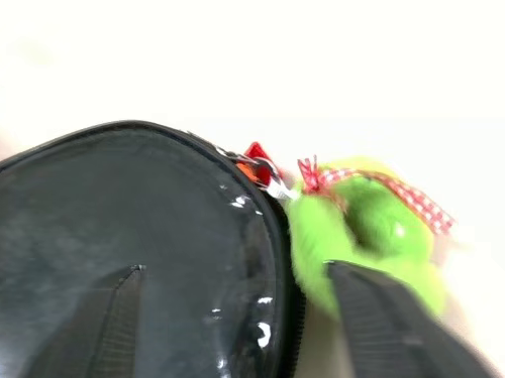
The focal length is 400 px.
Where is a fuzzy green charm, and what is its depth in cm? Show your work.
Pixel: (380, 236)
Edge pixels: (292, 258), (432, 241)
Span in pixels = sqrt((432 - 292)^2 + (258 - 241)^2) = 141 px
Real span: about 4.7 cm
Depth = focal length * real span / span in pixels = 400 * 4.7 / 141 = 13.3 cm
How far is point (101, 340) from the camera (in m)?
0.070
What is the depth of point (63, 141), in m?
0.202
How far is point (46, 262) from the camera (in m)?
0.169
